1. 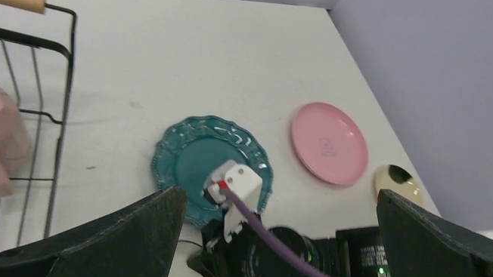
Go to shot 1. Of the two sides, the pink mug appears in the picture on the left.
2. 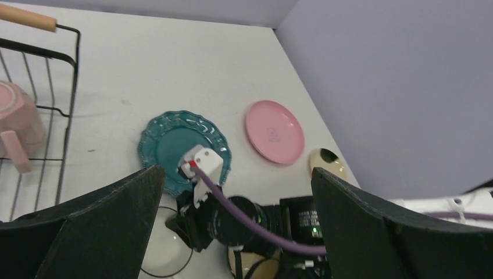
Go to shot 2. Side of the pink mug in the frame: left.
